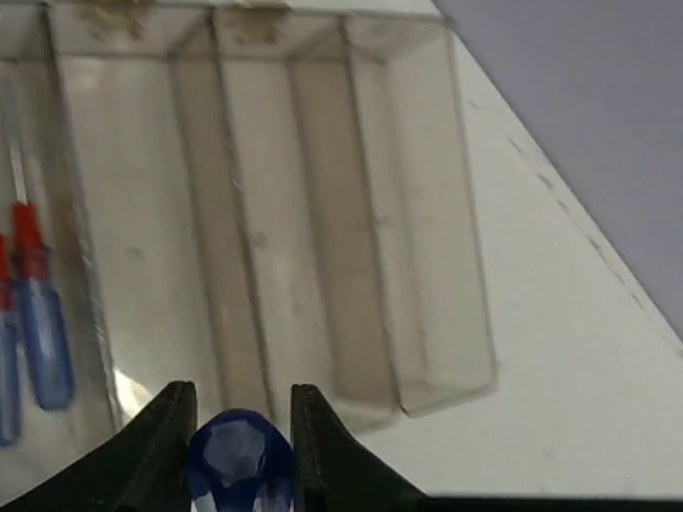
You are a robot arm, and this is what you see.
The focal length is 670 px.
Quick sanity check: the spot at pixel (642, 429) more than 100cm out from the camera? nope
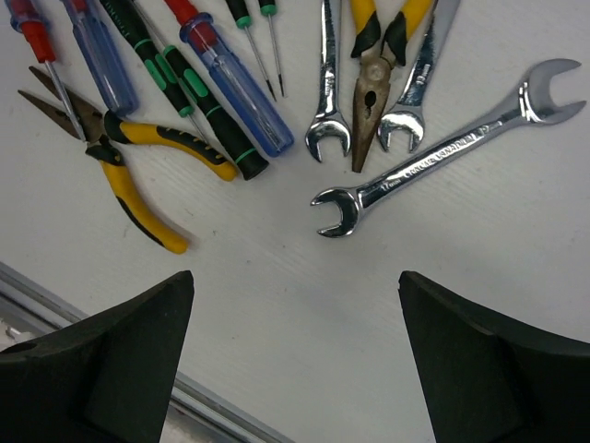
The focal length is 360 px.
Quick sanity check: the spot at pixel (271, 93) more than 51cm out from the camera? nope
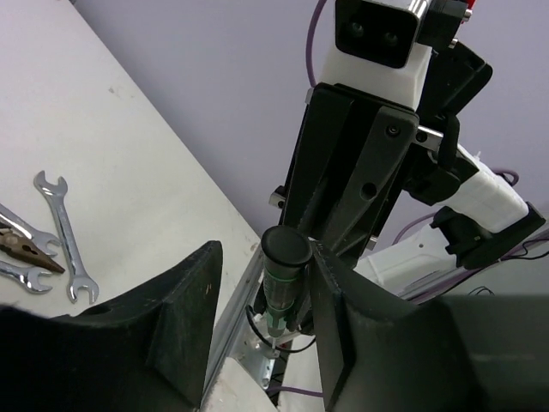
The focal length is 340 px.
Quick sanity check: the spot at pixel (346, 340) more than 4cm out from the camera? yep
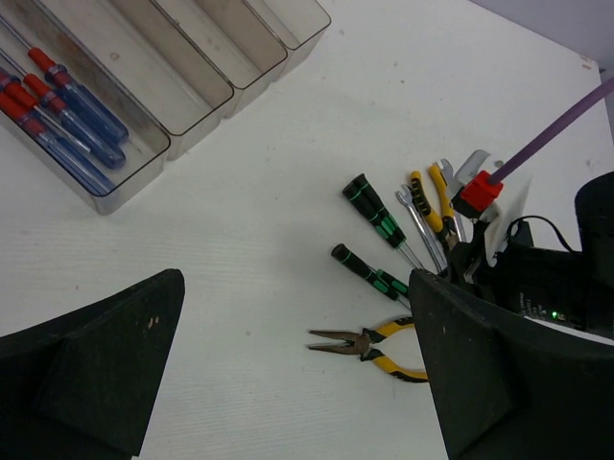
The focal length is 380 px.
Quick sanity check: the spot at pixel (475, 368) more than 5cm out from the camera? yep
